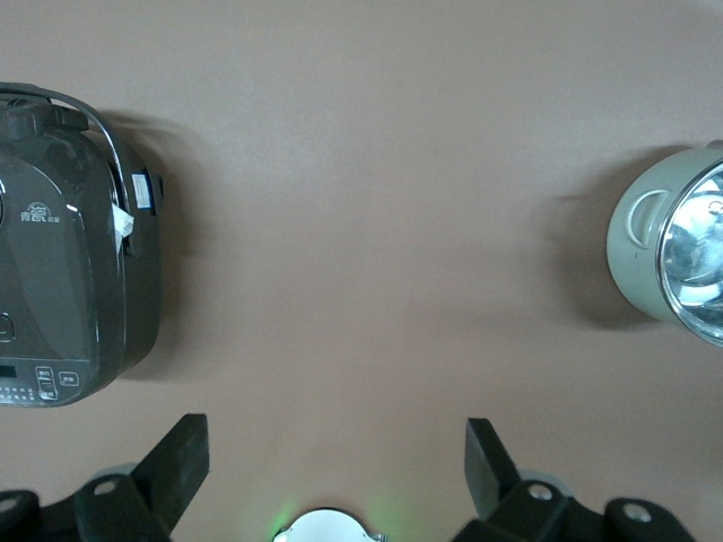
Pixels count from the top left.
<question>How far from the camera would you say the surface at (287, 335) is?</question>
<answer>about 69.0 cm</answer>
<question>Give me the depth of the surface at (307, 166).</question>
<answer>about 64.3 cm</answer>
<question>Tell me the distance from the viewpoint to the surface at (246, 106).</question>
<answer>about 63.1 cm</answer>
<question>Quick one: depth of the surface at (290, 248)?</question>
<answer>about 66.6 cm</answer>
<question>Is distance camera to the surface at (671, 53) smaller than 30 cm? Answer yes or no.</question>
<answer>no</answer>
<question>Estimate how far from the lens the surface at (301, 24) is.</question>
<answer>about 60.9 cm</answer>
<question>What's the distance to the surface at (408, 114) from the camera position?</question>
<answer>about 62.6 cm</answer>
<question>So how far is the surface at (307, 166) from the surface at (671, 53)?</question>
<answer>about 53.1 cm</answer>
